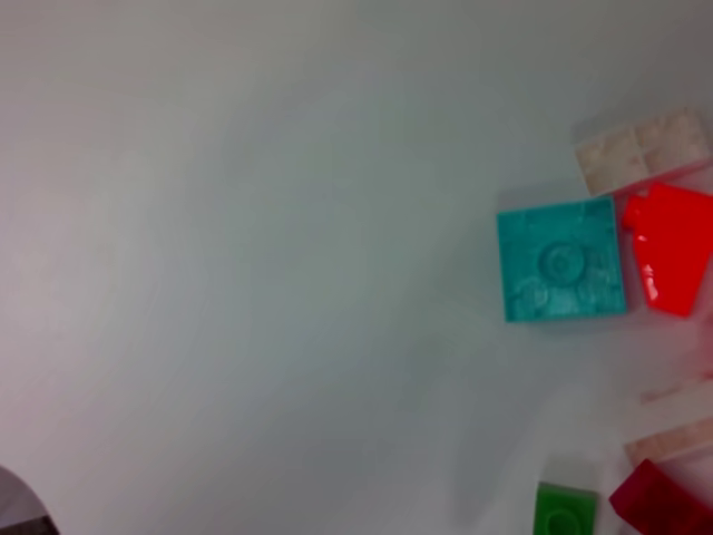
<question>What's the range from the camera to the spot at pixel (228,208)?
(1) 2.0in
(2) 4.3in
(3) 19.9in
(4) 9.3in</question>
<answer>4</answer>
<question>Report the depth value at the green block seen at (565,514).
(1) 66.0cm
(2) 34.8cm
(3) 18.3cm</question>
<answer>3</answer>
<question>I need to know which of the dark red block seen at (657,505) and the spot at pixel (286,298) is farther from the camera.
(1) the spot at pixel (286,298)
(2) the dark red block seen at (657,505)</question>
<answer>1</answer>
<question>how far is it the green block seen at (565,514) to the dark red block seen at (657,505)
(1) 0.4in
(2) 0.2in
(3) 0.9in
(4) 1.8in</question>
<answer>3</answer>
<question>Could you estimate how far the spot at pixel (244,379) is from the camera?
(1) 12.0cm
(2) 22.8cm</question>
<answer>2</answer>
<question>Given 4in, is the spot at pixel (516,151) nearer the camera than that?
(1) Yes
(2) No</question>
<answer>2</answer>
